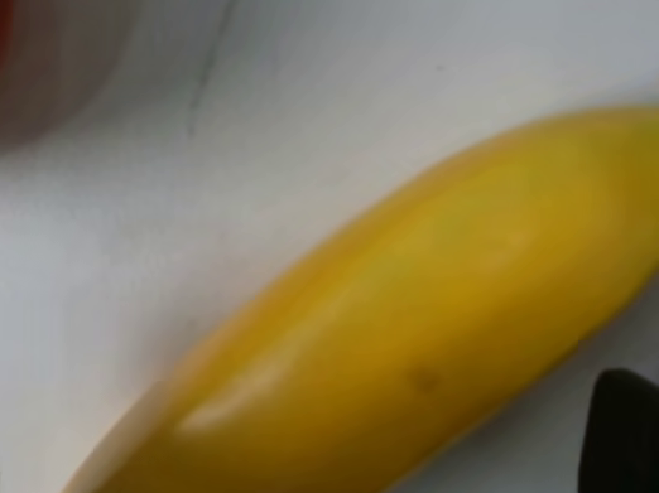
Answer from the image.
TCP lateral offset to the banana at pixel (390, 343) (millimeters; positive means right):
14
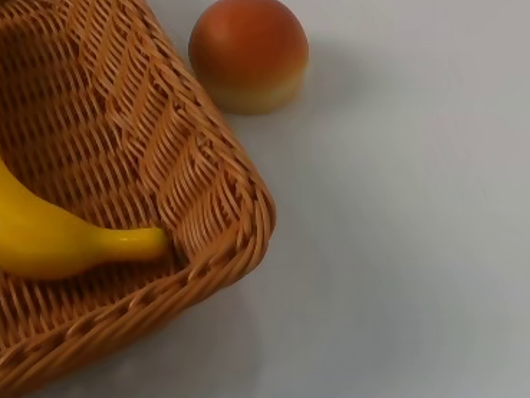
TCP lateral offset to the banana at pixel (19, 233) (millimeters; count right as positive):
-95
